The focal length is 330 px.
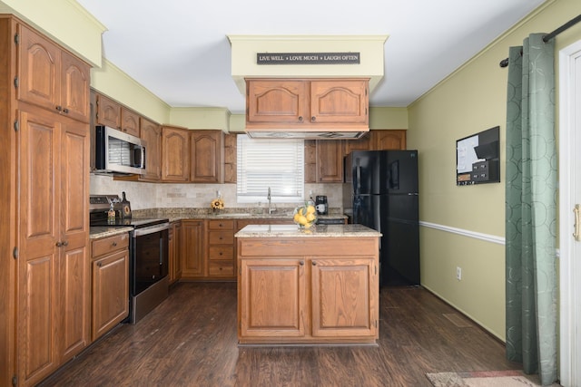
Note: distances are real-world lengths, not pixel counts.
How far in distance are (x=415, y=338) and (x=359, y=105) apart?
2.02 m

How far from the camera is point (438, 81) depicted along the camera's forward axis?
3.63 meters

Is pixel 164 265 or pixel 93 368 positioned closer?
pixel 93 368

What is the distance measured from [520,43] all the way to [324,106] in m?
1.52

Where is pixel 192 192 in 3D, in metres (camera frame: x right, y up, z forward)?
(-1.52, 0.01, 5.07)

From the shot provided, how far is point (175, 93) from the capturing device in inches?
163

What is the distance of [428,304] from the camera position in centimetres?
354

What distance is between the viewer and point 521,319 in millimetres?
2270

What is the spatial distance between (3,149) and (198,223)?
275 cm

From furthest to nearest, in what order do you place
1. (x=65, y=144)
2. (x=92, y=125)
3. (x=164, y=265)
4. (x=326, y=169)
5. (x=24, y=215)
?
(x=326, y=169), (x=164, y=265), (x=92, y=125), (x=65, y=144), (x=24, y=215)

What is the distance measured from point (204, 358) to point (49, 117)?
1.93 meters

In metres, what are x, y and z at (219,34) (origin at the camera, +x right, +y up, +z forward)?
(-0.58, 1.28, 2.66)

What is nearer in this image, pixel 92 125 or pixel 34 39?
pixel 34 39

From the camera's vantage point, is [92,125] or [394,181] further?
[394,181]

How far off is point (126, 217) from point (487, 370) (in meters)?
3.69

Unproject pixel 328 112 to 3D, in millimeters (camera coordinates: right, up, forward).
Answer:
(330, 708, 2881)

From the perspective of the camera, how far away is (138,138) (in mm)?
3752

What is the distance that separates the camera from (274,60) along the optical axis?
2.73 metres

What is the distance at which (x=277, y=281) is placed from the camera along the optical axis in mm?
2504

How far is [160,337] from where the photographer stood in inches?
109

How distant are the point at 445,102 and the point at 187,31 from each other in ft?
8.80

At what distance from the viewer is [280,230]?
8.63 ft

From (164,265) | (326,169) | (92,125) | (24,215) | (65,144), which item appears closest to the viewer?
(24,215)
